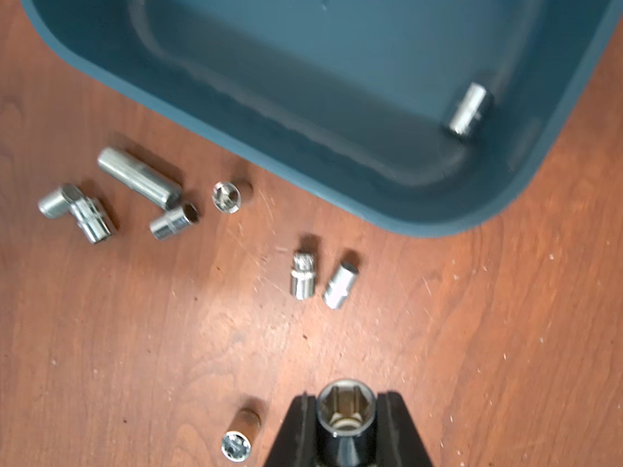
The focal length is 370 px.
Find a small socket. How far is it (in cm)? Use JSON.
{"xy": [342, 279], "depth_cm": 22.1}
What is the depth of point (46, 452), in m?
0.275
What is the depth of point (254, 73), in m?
0.219
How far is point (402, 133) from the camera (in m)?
0.214
